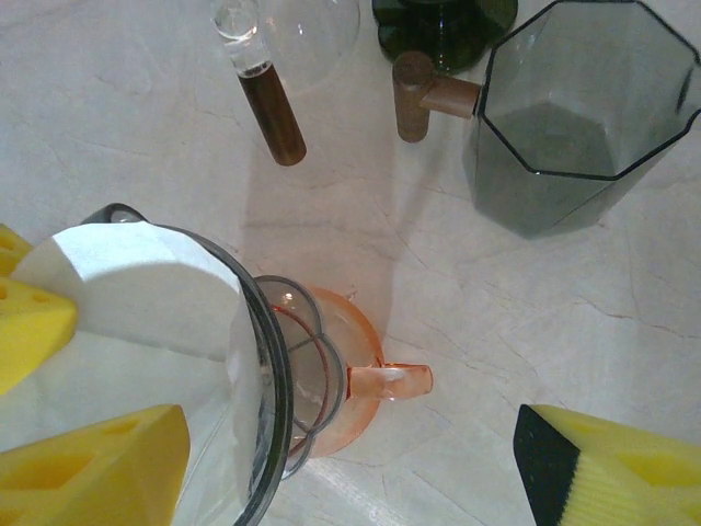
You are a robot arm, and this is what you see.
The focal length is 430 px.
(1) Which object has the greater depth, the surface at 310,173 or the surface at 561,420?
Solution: The surface at 310,173
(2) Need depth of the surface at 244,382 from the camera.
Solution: 11.1cm
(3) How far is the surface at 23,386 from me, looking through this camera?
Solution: 13.1cm
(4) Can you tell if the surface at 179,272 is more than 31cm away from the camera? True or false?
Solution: False
